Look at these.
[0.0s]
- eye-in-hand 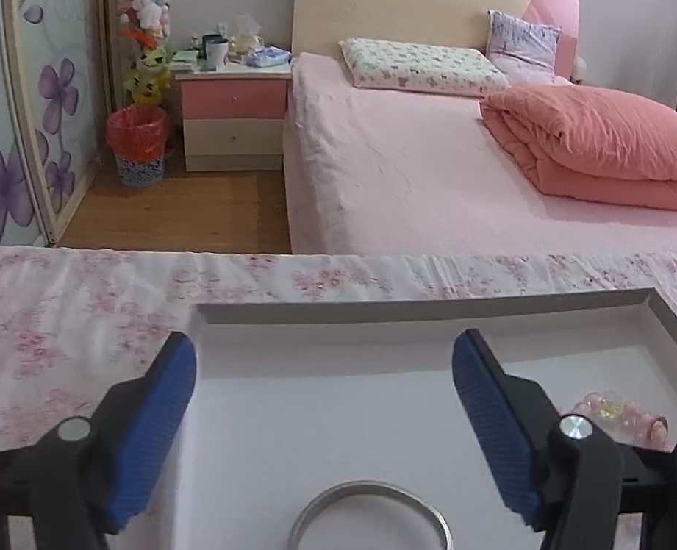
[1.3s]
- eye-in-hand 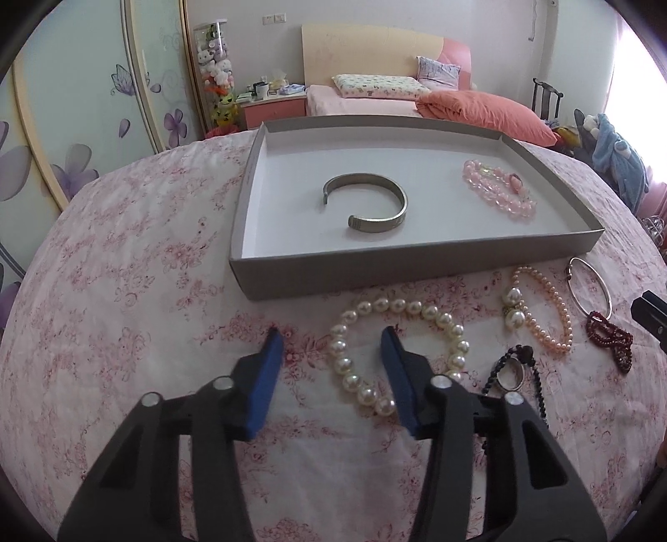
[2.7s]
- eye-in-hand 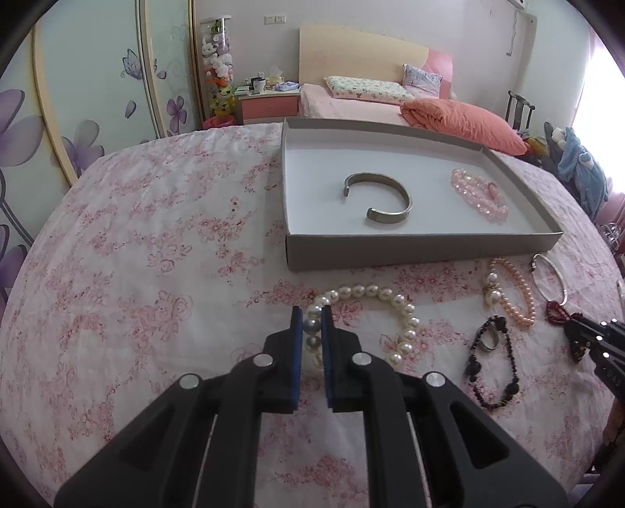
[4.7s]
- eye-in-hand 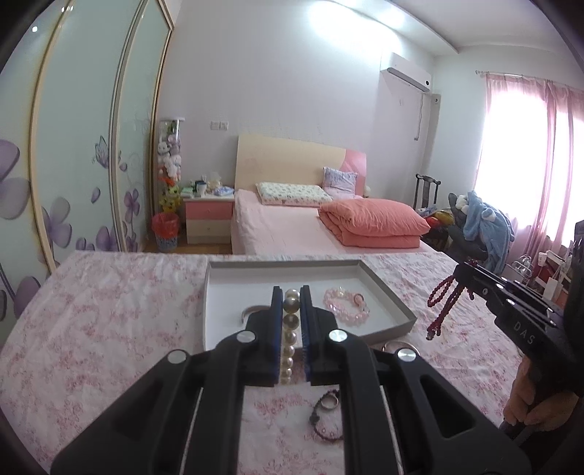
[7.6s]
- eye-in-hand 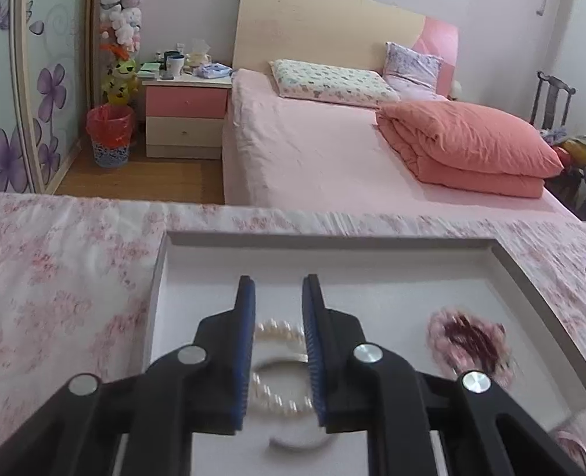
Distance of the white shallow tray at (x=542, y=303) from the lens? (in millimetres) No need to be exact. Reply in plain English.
Looking through the camera, the white shallow tray at (x=542, y=303) is about 272 mm away.
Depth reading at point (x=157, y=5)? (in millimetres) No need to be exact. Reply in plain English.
The range from the camera to point (x=157, y=5) is 1606 mm.
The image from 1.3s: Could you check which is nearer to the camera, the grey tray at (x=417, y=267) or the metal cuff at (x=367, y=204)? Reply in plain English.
Depth-wise, of the grey tray at (x=417, y=267) and the metal cuff at (x=367, y=204), the nearer is the grey tray.
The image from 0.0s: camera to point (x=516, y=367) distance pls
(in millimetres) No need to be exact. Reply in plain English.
Point (x=516, y=367) is at a depth of 265 mm.
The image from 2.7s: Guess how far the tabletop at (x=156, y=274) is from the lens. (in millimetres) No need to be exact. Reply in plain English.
The distance from the camera to the tabletop at (x=156, y=274) comes out to 155 mm.
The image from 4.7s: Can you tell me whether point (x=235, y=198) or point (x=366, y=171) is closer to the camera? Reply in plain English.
Comparing point (x=235, y=198) and point (x=366, y=171), the smaller distance from the camera belongs to point (x=235, y=198).
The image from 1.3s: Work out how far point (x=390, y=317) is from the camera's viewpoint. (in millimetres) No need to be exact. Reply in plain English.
Point (x=390, y=317) has a depth from the camera of 135 mm.
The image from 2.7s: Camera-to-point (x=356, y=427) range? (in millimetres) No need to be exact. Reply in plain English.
Point (x=356, y=427) appears at a camera distance of 101 mm.
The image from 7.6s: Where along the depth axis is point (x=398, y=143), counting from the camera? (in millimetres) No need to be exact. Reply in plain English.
The camera depth at point (x=398, y=143) is 1364 mm.
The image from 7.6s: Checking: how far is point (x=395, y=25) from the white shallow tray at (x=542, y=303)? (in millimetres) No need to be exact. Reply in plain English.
In the real scene, point (x=395, y=25) and the white shallow tray at (x=542, y=303) are separated by 2159 mm, point to point.
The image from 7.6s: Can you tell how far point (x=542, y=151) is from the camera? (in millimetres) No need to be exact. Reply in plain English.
Relative to the camera, point (x=542, y=151) sits at a depth of 1158 mm.
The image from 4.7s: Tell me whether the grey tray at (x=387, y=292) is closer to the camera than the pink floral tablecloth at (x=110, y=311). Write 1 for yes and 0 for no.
0
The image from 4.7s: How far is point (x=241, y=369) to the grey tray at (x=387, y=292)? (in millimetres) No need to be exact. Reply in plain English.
Taking depth into account, point (x=241, y=369) and the grey tray at (x=387, y=292) are 392 mm apart.
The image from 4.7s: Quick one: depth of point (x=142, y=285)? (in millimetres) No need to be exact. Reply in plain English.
The camera depth at point (x=142, y=285) is 342 mm.
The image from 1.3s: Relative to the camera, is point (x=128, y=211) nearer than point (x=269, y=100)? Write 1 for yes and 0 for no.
1
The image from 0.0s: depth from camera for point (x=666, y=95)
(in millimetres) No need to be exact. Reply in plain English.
Point (x=666, y=95) appears at a camera distance of 2301 mm.
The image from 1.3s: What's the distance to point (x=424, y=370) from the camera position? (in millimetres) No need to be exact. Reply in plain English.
Point (x=424, y=370) lies at roughly 84 mm from the camera.
